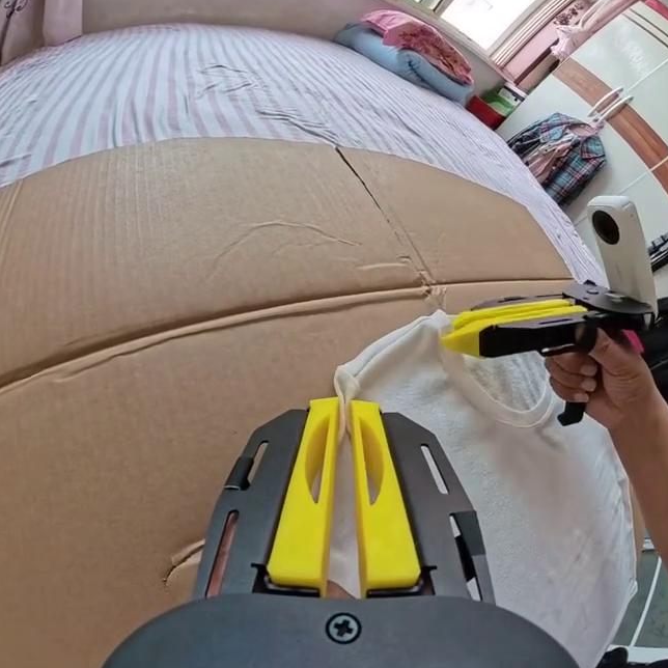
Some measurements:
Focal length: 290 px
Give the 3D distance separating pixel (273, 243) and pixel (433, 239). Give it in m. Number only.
0.220
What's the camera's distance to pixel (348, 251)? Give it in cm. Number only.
28.7
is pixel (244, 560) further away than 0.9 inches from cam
yes
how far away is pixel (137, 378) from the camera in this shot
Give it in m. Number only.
0.160
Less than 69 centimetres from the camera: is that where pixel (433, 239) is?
yes
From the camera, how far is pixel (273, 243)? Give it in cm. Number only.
25.5
